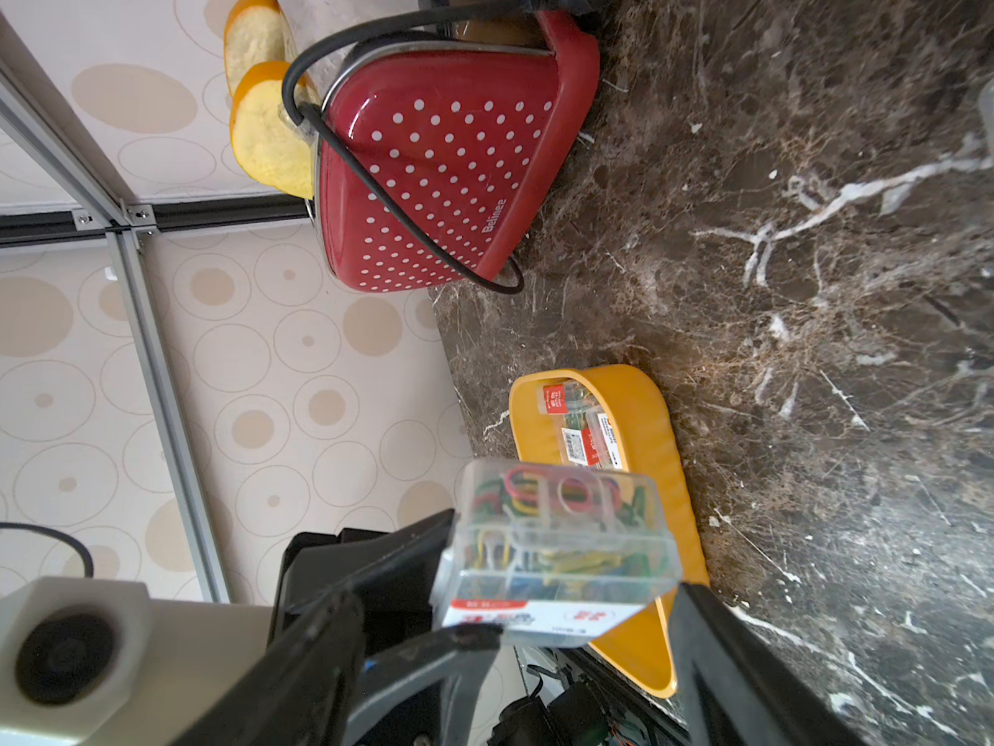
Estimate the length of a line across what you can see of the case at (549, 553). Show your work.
Real size ~ 5.6 cm
Edge pixels: (450, 539), (682, 572)
Size in the image = sqrt((682 - 450)**2 + (572 - 539)**2) = 234 px
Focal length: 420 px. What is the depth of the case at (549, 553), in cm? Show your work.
Depth = focal length * real size / size in the image = 420 * 5.6 / 234 = 10.1 cm
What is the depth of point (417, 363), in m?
0.80
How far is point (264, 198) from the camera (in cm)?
68.7
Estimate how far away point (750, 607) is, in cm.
30.3
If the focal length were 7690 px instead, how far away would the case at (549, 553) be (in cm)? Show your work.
Depth = focal length * real size / size in the image = 7690 * 5.6 / 234 = 184.0 cm
